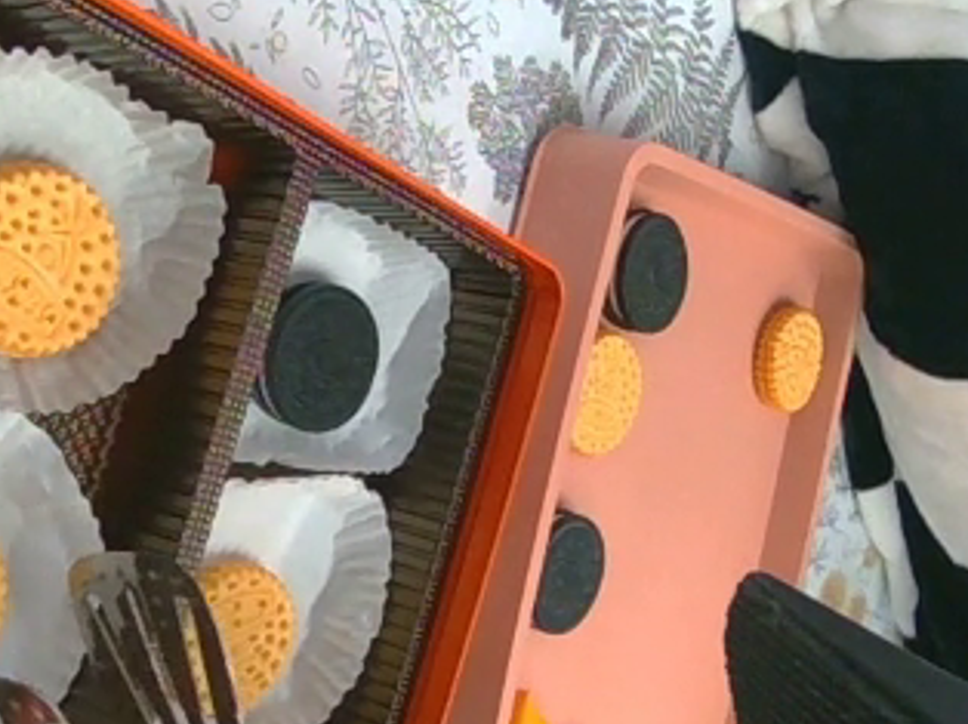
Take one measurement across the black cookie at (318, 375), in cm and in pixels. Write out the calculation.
Physical size ≈ 4.4 cm
Edges: (305, 428), (340, 288)
Apparent size = √((340 − 305)² + (428 − 288)²) = 144 px
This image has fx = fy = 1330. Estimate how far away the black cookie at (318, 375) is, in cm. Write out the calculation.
Distance from the camera = focal length × physical size / apparent size = 1330 × 4.4 / 144 = 40.6 cm
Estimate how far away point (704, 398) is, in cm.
57.6
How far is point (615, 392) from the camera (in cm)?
49.7
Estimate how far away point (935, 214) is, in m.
0.562
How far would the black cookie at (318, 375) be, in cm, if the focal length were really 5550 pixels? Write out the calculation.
Distance from the camera = focal length × physical size / apparent size = 5550 × 4.4 / 144 = 169.6 cm
